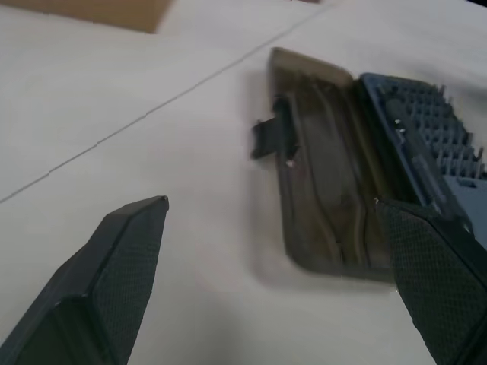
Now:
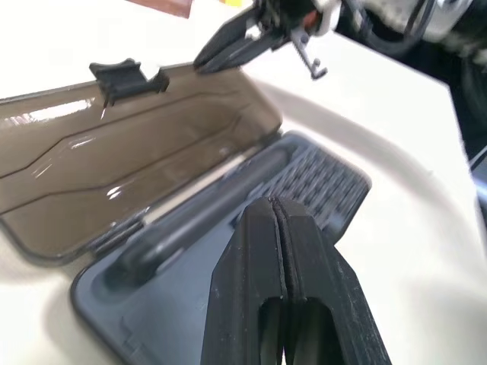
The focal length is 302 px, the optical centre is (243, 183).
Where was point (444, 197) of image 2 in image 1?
out of view
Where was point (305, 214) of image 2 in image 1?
on the gripper
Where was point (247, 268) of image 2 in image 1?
on the gripper
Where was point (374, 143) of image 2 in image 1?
out of view
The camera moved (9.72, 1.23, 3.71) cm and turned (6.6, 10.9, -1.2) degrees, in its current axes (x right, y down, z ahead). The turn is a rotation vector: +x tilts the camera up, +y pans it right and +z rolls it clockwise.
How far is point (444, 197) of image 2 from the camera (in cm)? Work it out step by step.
Same point in image 1: out of view, so can't triangulate
Depth by eye ≈ 32.7 cm
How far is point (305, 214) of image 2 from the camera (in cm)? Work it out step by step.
Same point in image 1: it moves with the camera, so can't triangulate
Depth by eye ≈ 7.8 cm
